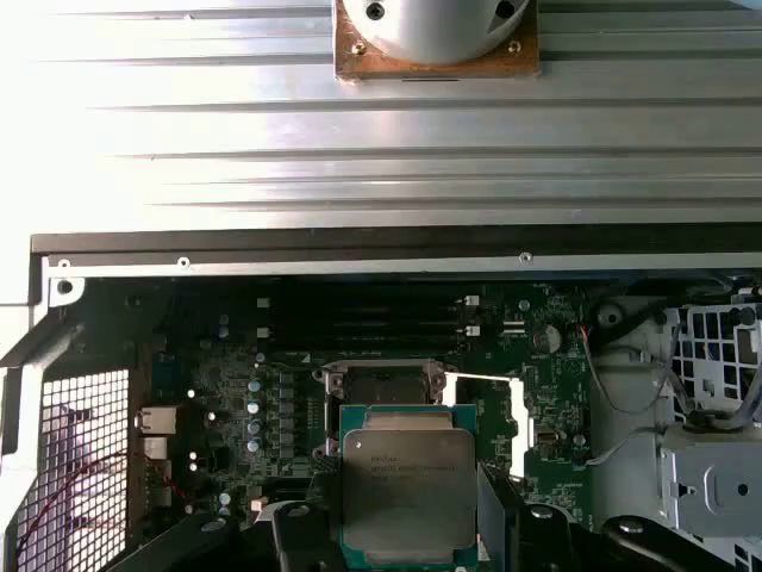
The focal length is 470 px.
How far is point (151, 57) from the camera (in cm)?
37.9
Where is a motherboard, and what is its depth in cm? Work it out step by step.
Position in the image: (260, 360)
Opposite edges: (152, 395), (589, 405)
Size in pixels = √((589 - 152)² + (405 - 395)²) = 437 px
Physical size ≈ 30.5 cm
Depth = focal length · physical size / size in pixels = 470 · 30.5 / 437 = 32.8 cm
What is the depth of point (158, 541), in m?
0.097
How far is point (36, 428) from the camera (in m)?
0.203
